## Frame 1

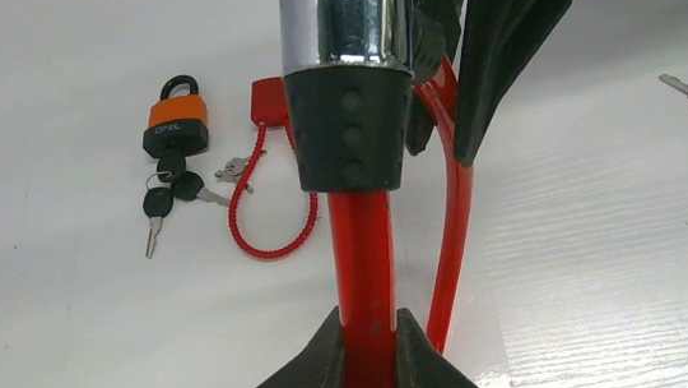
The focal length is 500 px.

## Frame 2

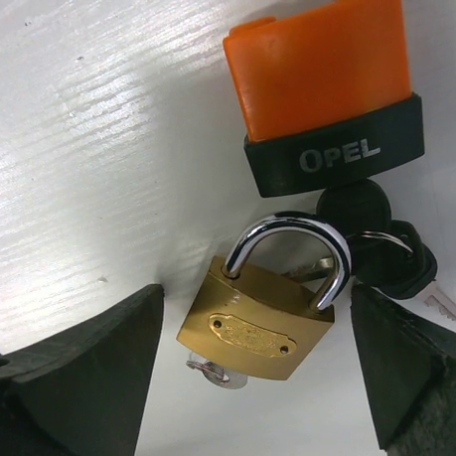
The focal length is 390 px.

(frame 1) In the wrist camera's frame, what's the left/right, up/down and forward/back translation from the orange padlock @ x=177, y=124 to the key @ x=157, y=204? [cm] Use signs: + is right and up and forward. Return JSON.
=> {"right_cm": -1.5, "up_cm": -5.9, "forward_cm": 0.0}
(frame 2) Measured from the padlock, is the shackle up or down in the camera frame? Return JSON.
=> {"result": "up"}
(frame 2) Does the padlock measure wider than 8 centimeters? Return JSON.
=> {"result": false}
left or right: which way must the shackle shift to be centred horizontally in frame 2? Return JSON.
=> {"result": "left"}
